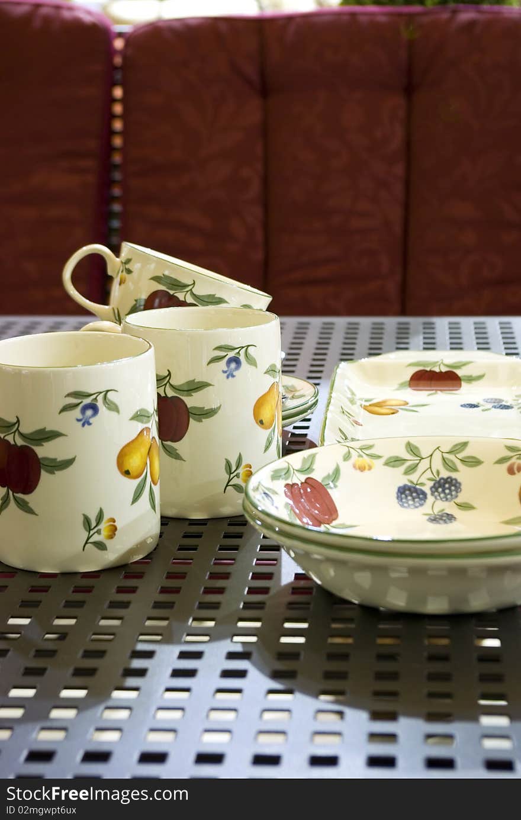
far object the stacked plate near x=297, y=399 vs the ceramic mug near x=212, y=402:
the stacked plate
